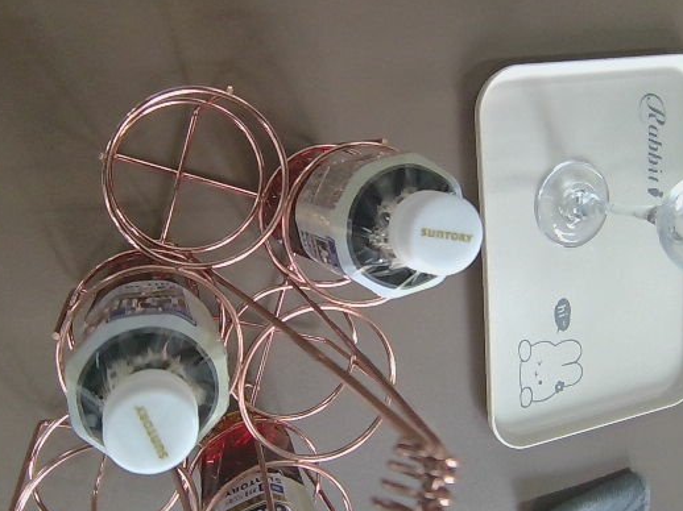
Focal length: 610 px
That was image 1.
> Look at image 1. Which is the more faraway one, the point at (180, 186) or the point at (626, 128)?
point at (626, 128)
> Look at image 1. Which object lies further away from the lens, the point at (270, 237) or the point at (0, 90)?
point at (270, 237)
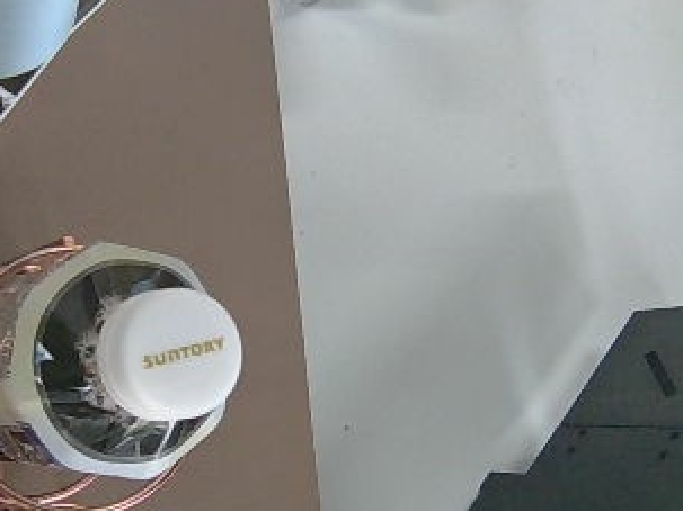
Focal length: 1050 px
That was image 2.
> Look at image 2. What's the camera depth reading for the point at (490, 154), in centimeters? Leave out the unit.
72.6
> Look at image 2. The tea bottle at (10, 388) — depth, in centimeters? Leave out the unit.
27.2
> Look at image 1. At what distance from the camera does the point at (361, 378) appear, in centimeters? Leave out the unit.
46.3
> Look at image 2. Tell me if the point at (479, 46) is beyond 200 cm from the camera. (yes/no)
no
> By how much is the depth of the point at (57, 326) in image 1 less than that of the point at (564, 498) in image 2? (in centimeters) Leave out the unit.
23.2
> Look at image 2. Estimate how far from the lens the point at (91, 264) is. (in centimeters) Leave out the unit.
26.7
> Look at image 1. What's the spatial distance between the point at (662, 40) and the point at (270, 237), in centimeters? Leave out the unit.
35.9
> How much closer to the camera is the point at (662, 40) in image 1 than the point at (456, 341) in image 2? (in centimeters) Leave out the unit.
18.3
